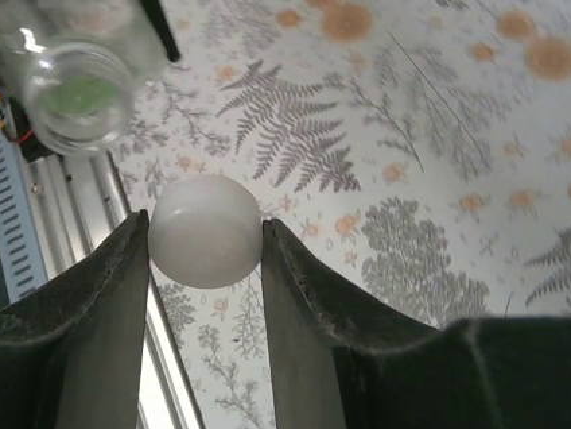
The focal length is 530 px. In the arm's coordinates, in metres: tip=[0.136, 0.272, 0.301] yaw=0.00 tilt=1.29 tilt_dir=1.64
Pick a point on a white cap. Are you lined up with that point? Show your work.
White cap: pixel (206, 230)
Where the gripper would land if it went straight down: (206, 227)
Error right in the picture ≈ 0.002 m
Error up in the picture ≈ -0.004 m
Picture right, in the arm's axes = (cos(yaw), sin(yaw)) = (cos(0.00), sin(0.00)) = (1.000, 0.000)
Picture up, in the arm's axes = (-sin(yaw), cos(yaw)) = (0.000, 1.000)
Move = error right × picture right + error up × picture up = 0.002 × (1.000, 0.000) + (-0.004) × (0.000, 1.000) = (0.002, -0.004) m
Goal = tip + move = (0.136, 0.272) + (0.002, -0.004) = (0.138, 0.268) m
Distance to move = √(0.002² + (-0.004)²) = 0.004 m
Lined up (within 0.02 m)? 0.004 < 0.02, so yes
